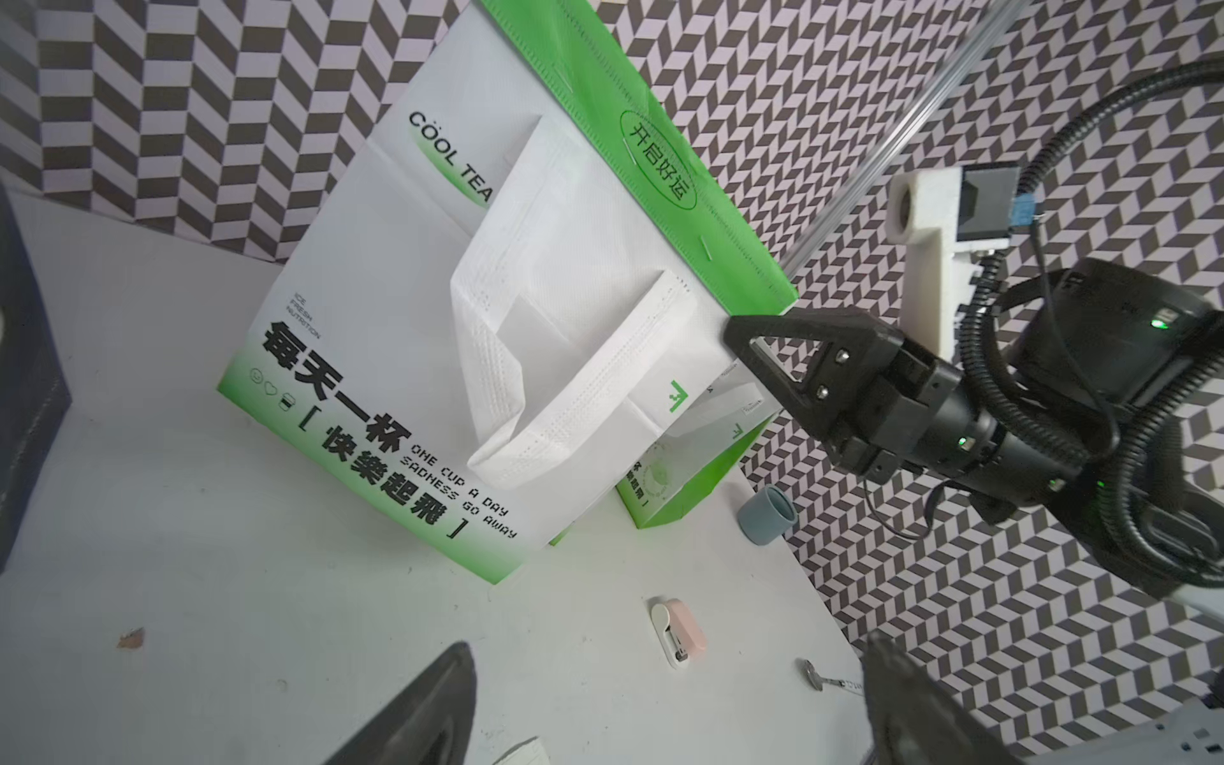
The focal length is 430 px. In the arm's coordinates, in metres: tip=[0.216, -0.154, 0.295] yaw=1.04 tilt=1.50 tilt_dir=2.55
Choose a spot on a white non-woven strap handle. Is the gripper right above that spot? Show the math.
White non-woven strap handle: at (582, 387)
Spot straight below the gripper: below the image
Error right in the image ≈ -0.018 m
Error up in the image ≈ 0.134 m
Image right, in the arm's axes = (cos(yaw), sin(yaw)) = (cos(1.04), sin(1.04)) = (0.506, 0.862)
Image up, in the arm's axes = (-sin(yaw), cos(yaw)) = (-0.862, 0.506)
Move = error right · image right + error up · image up = -0.018 · (0.506, 0.862) + 0.134 · (-0.862, 0.506) = (-0.125, 0.052) m
Goal = tip + move = (0.216, -0.154) + (-0.125, 0.052) = (0.091, -0.102) m
Length of the move = √((-0.125)² + 0.052²) = 0.135 m
Lined up (within 0.02 m)? 0.135 ≥ 0.02, so no
